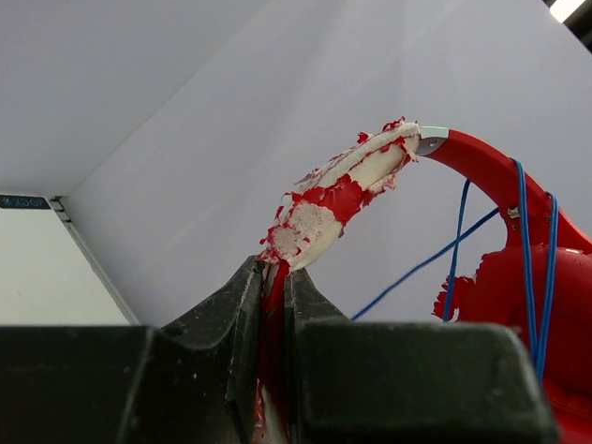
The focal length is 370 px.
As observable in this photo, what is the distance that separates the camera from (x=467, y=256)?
2.169 feet

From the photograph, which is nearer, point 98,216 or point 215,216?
point 215,216

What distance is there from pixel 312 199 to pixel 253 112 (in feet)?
2.12

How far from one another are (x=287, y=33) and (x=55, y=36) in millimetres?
400

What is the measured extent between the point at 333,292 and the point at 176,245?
343 millimetres

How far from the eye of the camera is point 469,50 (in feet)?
2.15

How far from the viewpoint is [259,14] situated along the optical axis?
726 millimetres

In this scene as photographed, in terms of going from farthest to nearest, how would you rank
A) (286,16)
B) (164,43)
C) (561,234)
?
(286,16), (164,43), (561,234)

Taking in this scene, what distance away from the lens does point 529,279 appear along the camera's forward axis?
0.16m

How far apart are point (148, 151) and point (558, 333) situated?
781 mm

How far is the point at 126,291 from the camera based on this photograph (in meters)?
0.80

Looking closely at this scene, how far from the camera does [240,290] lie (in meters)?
0.10

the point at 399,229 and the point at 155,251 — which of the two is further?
the point at 155,251

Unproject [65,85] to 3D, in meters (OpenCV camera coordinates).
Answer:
(-0.365, -0.216, 0.570)

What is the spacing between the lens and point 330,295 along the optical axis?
2.328 feet

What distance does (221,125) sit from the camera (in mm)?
748

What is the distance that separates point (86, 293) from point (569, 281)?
29.28 inches

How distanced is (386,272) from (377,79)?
1.181 ft

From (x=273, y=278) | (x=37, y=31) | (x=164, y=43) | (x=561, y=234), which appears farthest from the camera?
(x=164, y=43)

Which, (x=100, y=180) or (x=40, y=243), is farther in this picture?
(x=100, y=180)

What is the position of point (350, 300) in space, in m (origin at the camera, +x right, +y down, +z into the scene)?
(0.104, 0.149, 0.702)

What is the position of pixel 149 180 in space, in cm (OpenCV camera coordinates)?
(-31.5, -8.9, 78.2)

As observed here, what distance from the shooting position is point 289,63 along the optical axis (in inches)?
28.28
